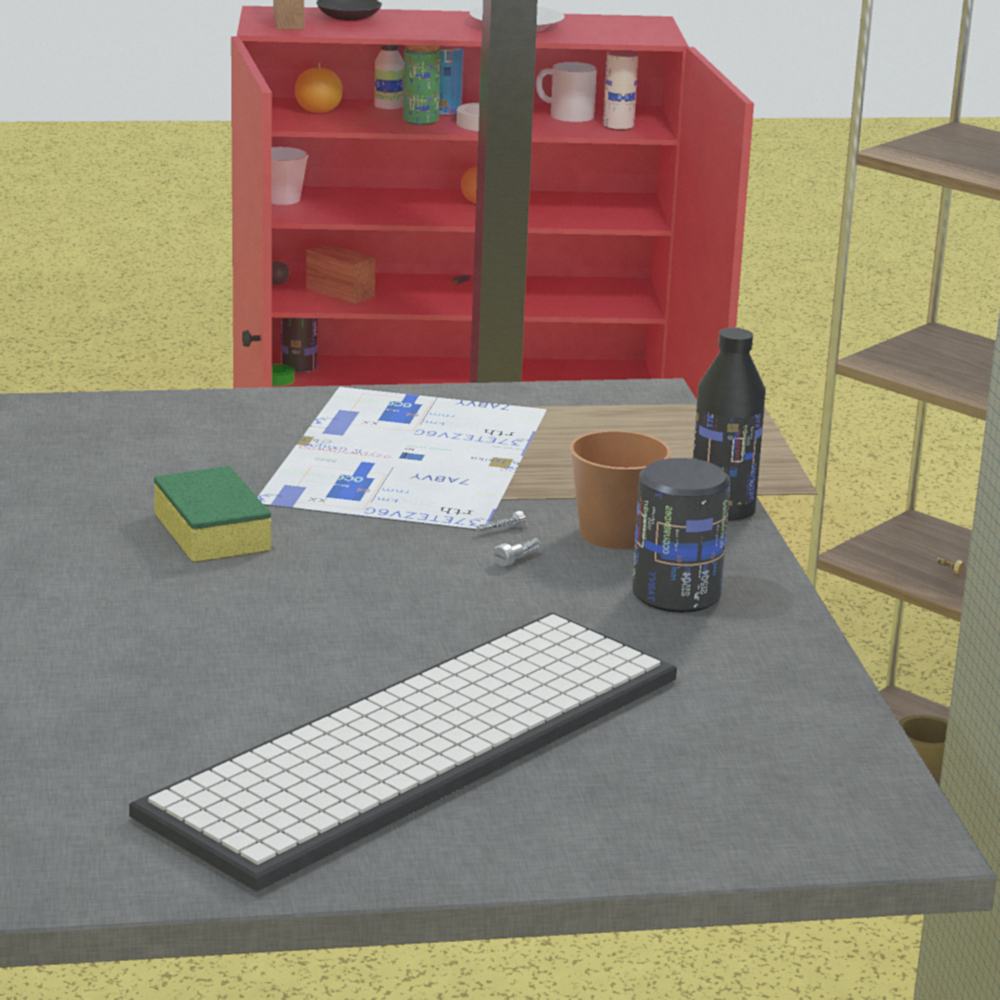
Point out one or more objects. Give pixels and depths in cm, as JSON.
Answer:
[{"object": "sponge", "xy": [212, 513], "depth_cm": 206.5}, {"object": "bolt", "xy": [515, 520], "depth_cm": 214.4}]

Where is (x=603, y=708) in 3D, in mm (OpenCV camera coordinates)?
(77, 156, 1834)

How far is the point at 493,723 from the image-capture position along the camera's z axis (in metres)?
1.79

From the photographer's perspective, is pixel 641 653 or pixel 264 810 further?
pixel 641 653

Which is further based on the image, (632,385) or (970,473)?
(970,473)

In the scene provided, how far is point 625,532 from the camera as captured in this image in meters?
2.11

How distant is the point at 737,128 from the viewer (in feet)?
12.57

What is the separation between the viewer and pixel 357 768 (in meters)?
1.72

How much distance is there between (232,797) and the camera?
1.68 m

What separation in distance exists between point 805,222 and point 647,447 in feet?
13.03

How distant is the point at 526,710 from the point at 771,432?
651mm

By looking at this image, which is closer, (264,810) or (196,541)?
(264,810)

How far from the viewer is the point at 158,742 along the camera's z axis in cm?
177.9

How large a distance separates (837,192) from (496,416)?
13.244ft

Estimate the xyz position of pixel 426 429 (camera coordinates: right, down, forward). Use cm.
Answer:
(-7.0, -6.8, 234.9)

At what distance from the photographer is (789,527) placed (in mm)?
4323

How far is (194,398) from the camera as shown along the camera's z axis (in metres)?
2.40

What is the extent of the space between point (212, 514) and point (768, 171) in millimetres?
4545
